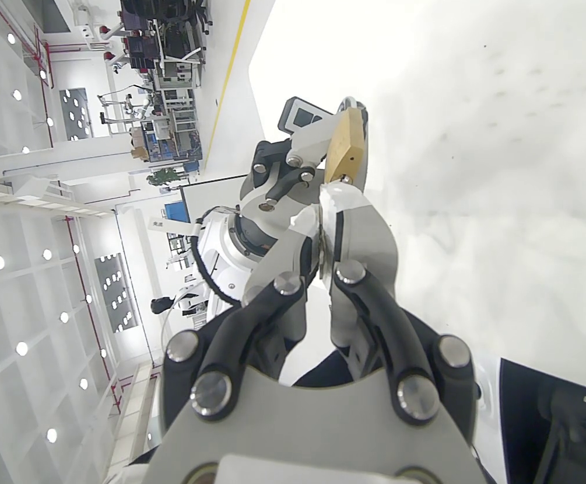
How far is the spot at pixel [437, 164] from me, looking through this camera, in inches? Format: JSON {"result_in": 11}
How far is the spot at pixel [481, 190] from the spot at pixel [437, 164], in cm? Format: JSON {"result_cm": 5}
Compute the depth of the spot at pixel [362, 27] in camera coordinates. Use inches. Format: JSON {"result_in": 12}
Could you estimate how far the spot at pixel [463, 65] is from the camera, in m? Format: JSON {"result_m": 0.22}
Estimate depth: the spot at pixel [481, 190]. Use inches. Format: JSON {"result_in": 10}
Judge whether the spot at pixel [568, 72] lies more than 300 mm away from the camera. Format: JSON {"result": false}
